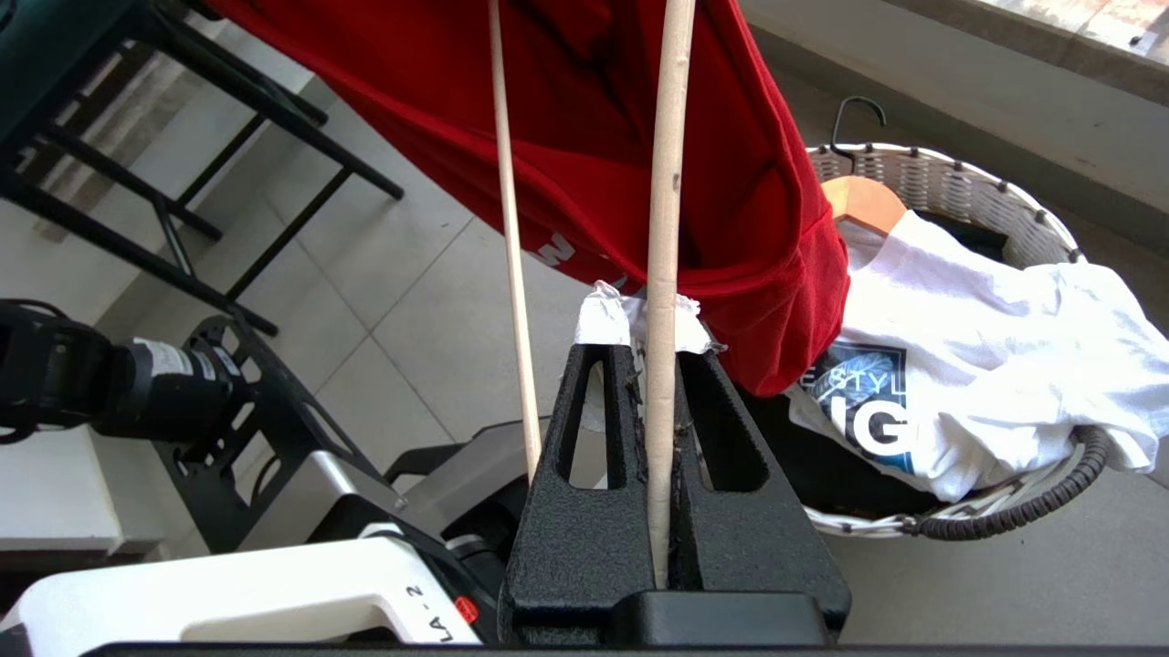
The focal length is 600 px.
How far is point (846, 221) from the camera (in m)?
0.55
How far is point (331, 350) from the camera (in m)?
1.21
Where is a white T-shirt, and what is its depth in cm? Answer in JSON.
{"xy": [958, 366], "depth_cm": 45.9}
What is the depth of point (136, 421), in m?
0.50
